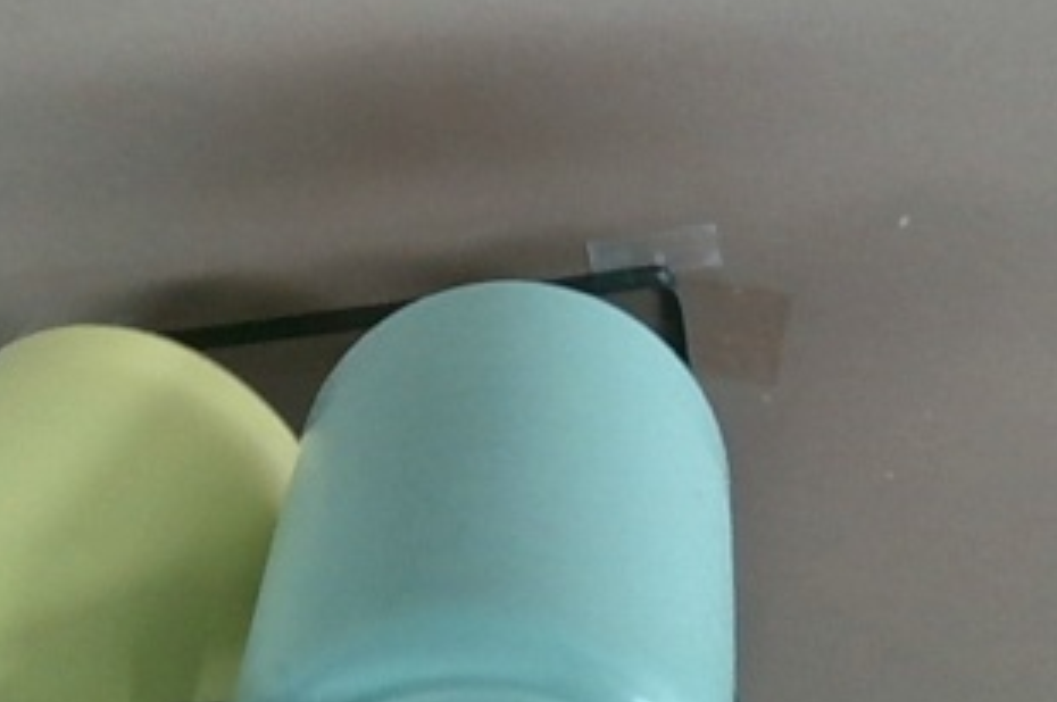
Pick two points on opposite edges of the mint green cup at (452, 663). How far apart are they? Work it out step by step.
Actual size ≈ 5.4 cm
Edges: (246, 654), (729, 677)
Size in the image = sqrt((729 - 246)^2 + (677 - 654)^2) = 484 px
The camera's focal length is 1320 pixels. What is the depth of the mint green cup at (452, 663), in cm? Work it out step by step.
Distance from the camera = focal length * actual size / size in the image = 1320 * 5.4 / 484 = 14.7 cm
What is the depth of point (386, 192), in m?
0.299
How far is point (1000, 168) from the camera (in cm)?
29.9
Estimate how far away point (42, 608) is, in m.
0.176
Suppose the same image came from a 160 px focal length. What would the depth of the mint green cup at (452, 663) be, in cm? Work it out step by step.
Distance from the camera = focal length * actual size / size in the image = 160 * 5.4 / 484 = 1.8 cm
